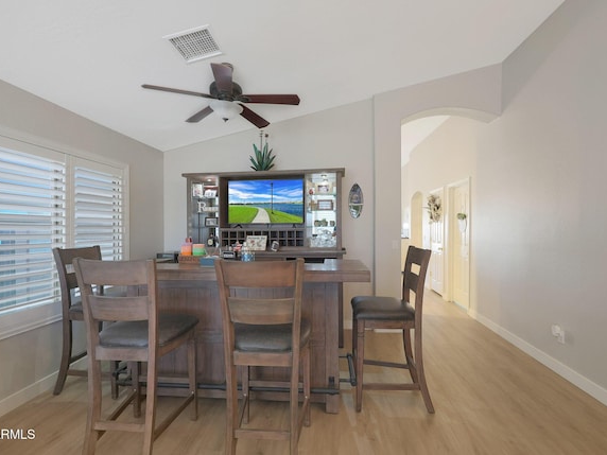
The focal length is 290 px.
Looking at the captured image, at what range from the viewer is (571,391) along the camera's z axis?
2404 millimetres

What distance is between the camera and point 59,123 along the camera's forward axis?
2587 mm

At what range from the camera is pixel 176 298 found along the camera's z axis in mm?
2140

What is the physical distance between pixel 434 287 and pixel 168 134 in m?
5.56

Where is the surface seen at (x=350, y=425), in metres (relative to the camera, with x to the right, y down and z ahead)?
(0.31, 1.31, 1.94)

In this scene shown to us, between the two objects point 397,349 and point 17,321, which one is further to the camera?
point 397,349

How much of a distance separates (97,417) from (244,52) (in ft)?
9.15

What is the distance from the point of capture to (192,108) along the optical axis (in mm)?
3240

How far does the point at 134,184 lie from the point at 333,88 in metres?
2.77

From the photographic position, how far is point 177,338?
5.77 ft

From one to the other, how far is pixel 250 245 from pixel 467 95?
10.7 feet

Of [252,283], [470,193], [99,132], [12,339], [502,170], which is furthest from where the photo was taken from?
[470,193]

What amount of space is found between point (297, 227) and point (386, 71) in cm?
216

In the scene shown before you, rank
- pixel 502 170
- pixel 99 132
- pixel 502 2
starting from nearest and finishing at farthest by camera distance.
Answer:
pixel 502 2 < pixel 99 132 < pixel 502 170

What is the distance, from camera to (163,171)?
435 centimetres

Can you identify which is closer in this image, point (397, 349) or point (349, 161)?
point (397, 349)

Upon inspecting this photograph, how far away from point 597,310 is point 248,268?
9.10ft

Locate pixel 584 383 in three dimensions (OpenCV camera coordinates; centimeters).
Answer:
(228, 127, 243)

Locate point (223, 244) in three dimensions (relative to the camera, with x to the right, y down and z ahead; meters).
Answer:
(-1.13, 0.24, 4.10)

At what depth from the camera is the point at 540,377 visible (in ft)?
8.66

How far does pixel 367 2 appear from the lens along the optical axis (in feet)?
7.46

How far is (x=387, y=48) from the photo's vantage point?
2935mm

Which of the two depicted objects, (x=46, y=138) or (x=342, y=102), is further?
(x=342, y=102)
